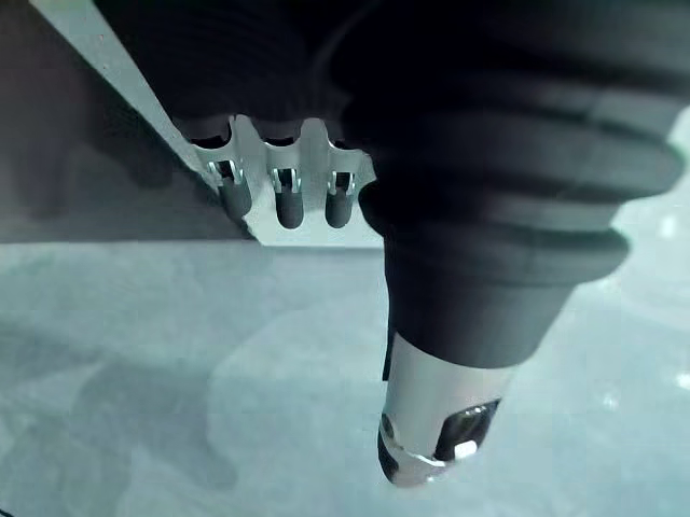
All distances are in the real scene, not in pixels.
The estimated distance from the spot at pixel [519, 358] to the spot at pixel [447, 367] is 13 millimeters.
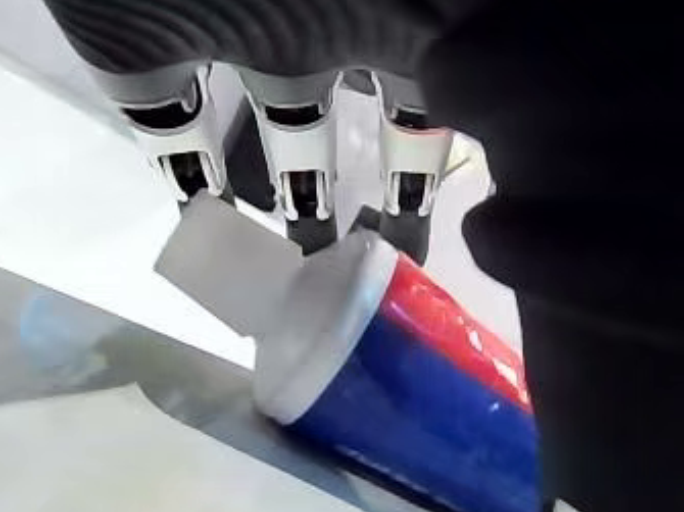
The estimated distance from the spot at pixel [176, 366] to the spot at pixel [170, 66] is 74 millimeters.
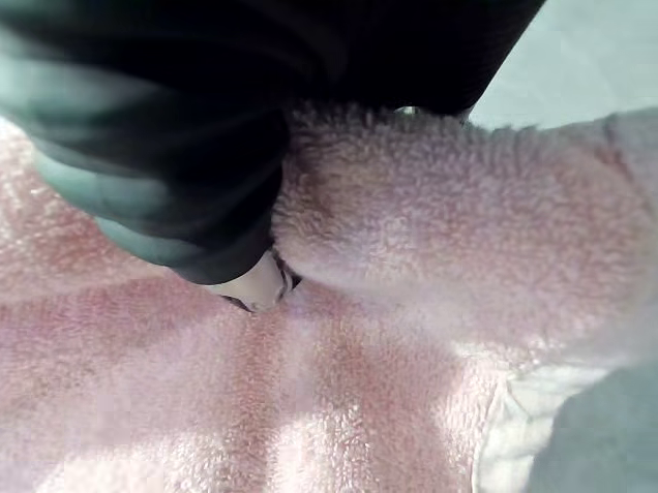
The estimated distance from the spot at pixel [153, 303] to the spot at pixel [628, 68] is 390 millimeters.
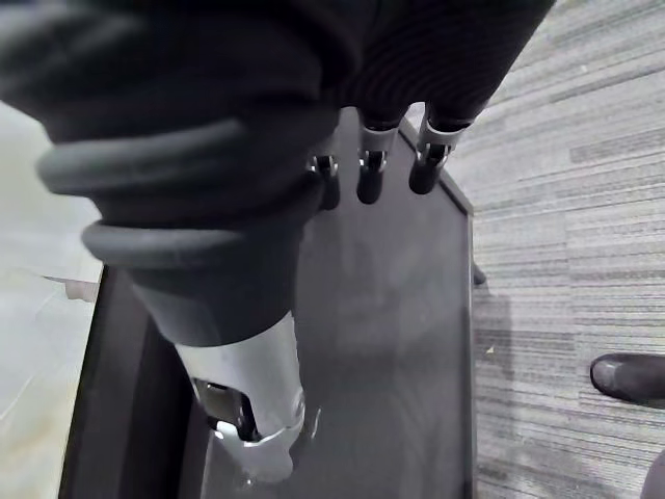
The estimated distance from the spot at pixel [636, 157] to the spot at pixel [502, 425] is 530 millimeters.
